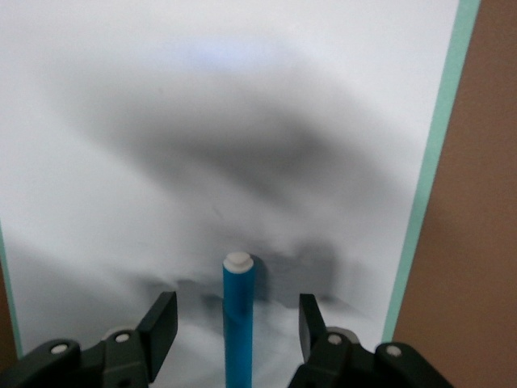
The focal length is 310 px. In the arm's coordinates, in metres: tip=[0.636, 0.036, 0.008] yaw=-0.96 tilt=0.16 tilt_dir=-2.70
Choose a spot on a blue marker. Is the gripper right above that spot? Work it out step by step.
Blue marker: pixel (237, 266)
Where the gripper would land: (239, 309)
Gap right in the image ≈ 0.000 m
Gap up in the image ≈ 0.027 m
Image right, in the arm's axes = (cos(yaw), sin(yaw)) = (cos(-0.96), sin(-0.96)) = (0.574, -0.819)
Image up, in the arm's axes = (-sin(yaw), cos(yaw)) = (0.819, 0.574)
Move = gap right × image right + gap up × image up = 0.000 × (0.574, -0.819) + 0.027 × (0.819, 0.574) = (0.022, 0.015) m
New position = tip + move = (0.636, 0.036) + (0.022, 0.015) = (0.658, 0.051) m
Length of the move = √(0.022² + 0.015²) = 0.027 m
Lined up (within 0.02 m)? 0.027 ≥ 0.02, so no
